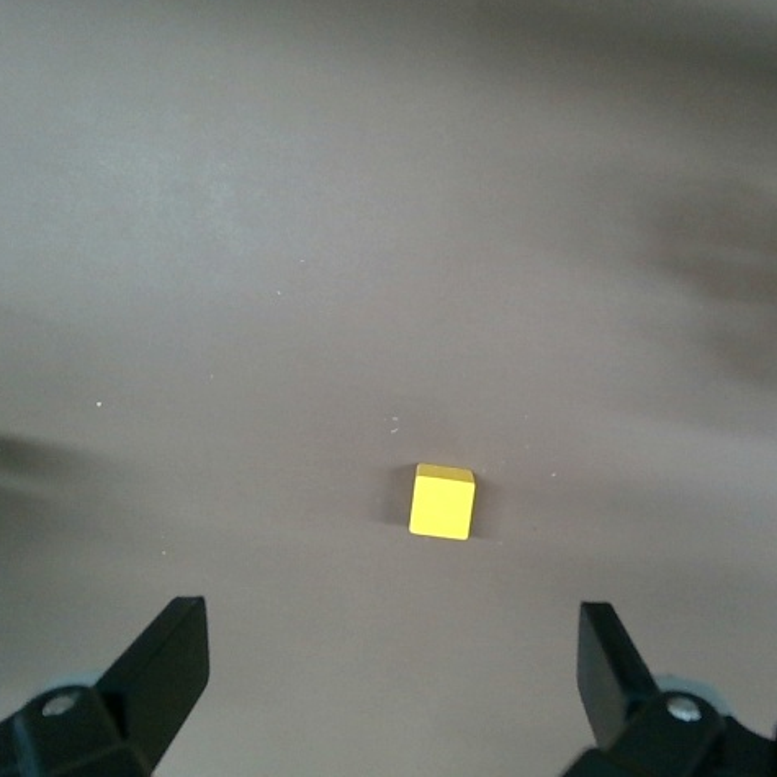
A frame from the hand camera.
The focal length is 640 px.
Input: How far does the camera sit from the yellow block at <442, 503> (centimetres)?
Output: ~52.2cm
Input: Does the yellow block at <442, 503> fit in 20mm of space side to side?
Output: no
